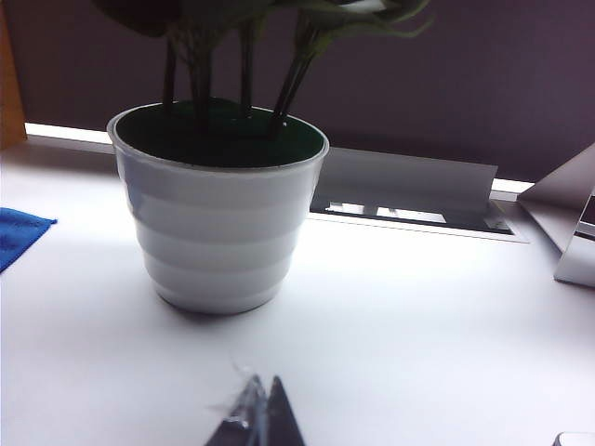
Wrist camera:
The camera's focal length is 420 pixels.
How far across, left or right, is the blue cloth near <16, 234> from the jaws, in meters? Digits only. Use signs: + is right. -0.270
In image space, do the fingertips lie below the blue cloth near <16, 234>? yes
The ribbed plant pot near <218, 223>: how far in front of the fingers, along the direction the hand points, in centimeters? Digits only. 18.4
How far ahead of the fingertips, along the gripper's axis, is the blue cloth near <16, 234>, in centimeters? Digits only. 28.3
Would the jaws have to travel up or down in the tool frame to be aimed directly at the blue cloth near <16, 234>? down
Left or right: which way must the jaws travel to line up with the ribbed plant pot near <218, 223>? left
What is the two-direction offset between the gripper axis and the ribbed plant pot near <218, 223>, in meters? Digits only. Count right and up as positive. [-0.051, -0.058]
